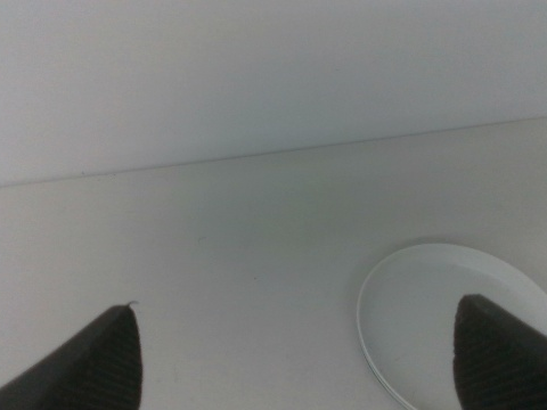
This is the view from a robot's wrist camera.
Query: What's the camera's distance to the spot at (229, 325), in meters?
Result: 0.472 m.
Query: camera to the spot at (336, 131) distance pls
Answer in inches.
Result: 25.3 in.
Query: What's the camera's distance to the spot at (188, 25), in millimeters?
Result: 499 mm.
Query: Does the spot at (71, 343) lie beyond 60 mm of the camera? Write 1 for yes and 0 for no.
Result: 1
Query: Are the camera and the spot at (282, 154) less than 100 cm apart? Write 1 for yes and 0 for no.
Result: 1
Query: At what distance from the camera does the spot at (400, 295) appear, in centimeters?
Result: 49.5 cm.
